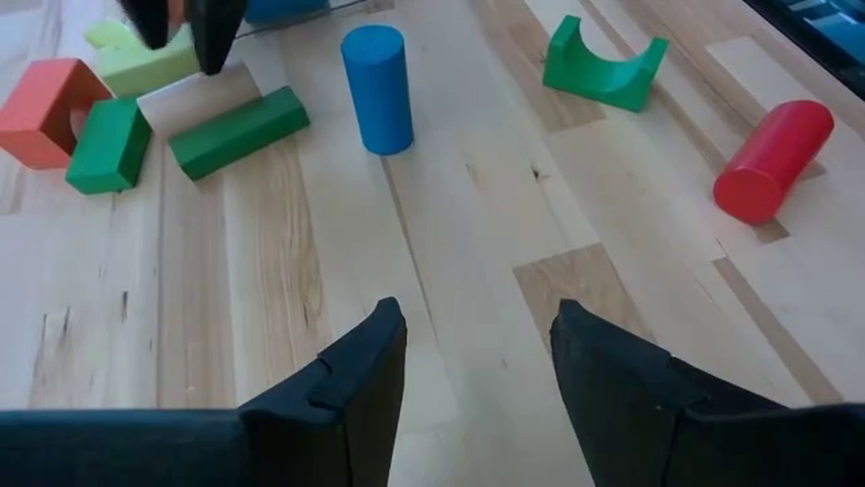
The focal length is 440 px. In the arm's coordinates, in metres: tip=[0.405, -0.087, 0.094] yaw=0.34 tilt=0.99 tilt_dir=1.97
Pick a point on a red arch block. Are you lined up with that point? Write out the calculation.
Red arch block: at (58, 88)
Going straight down, the gripper lands at: (480, 415)
Error right in the picture: about -0.227 m
Error up in the picture: about 0.167 m
Picture right, in the arm's axes = (cos(yaw), sin(yaw)) = (cos(0.34), sin(0.34)) = (0.943, 0.333)
Picture up, in the arm's axes = (-sin(yaw), cos(yaw)) = (-0.333, 0.943)
Move = error right * picture right + error up * picture up = -0.227 * (0.943, 0.333) + 0.167 * (-0.333, 0.943) = (-0.270, 0.082) m
New position = tip + move = (0.405, -0.087) + (-0.270, 0.082) = (0.135, -0.005) m
Distance to move = sqrt((-0.270)^2 + 0.082^2) = 0.282 m
Lined up (within 0.02 m)? 0.282 >= 0.02, so no
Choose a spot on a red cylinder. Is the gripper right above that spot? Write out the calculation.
Red cylinder: at (781, 146)
Going straight down, the gripper lands at: (480, 415)
Error right in the picture: about 0.147 m
Error up in the picture: about 0.108 m
Picture right, in the arm's axes = (cos(yaw), sin(yaw)) = (cos(0.34), sin(0.34)) = (0.943, 0.333)
Picture up, in the arm's axes = (-sin(yaw), cos(yaw)) = (-0.333, 0.943)
Move = error right * picture right + error up * picture up = 0.147 * (0.943, 0.333) + 0.108 * (-0.333, 0.943) = (0.103, 0.151) m
New position = tip + move = (0.405, -0.087) + (0.103, 0.151) = (0.508, 0.064) m
Distance to move = sqrt(0.103^2 + 0.151^2) = 0.183 m
Lined up (within 0.02 m)? 0.183 >= 0.02, so no
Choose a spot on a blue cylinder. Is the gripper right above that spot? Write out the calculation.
Blue cylinder: at (373, 46)
Going straight down, the gripper lands at: (480, 415)
Error right in the picture: about -0.040 m
Error up in the picture: about 0.142 m
Picture right, in the arm's axes = (cos(yaw), sin(yaw)) = (cos(0.34), sin(0.34)) = (0.943, 0.333)
Picture up, in the arm's axes = (-sin(yaw), cos(yaw)) = (-0.333, 0.943)
Move = error right * picture right + error up * picture up = -0.040 * (0.943, 0.333) + 0.142 * (-0.333, 0.943) = (-0.085, 0.121) m
New position = tip + move = (0.405, -0.087) + (-0.085, 0.121) = (0.320, 0.034) m
Distance to move = sqrt((-0.085)^2 + 0.121^2) = 0.148 m
Lined up (within 0.02 m)? 0.148 >= 0.02, so no
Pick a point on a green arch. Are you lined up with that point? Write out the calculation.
Green arch: at (614, 81)
Going straight down, the gripper lands at: (480, 415)
Error right in the picture: about 0.087 m
Error up in the picture: about 0.178 m
Picture right, in the arm's axes = (cos(yaw), sin(yaw)) = (cos(0.34), sin(0.34)) = (0.943, 0.333)
Picture up, in the arm's axes = (-sin(yaw), cos(yaw)) = (-0.333, 0.943)
Move = error right * picture right + error up * picture up = 0.087 * (0.943, 0.333) + 0.178 * (-0.333, 0.943) = (0.023, 0.197) m
New position = tip + move = (0.405, -0.087) + (0.023, 0.197) = (0.428, 0.110) m
Distance to move = sqrt(0.023^2 + 0.197^2) = 0.198 m
Lined up (within 0.02 m)? 0.198 >= 0.02, so no
